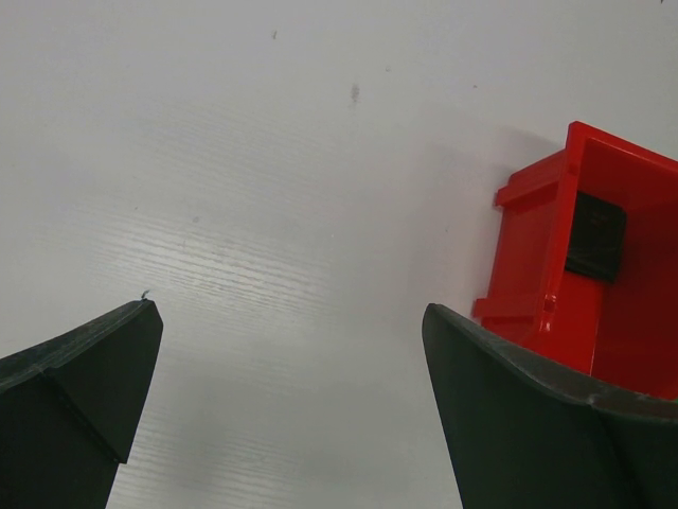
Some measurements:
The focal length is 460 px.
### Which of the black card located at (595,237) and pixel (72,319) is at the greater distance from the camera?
the black card located at (595,237)

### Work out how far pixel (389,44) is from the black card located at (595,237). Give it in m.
0.220 meters

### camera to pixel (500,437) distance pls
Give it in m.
0.092 meters

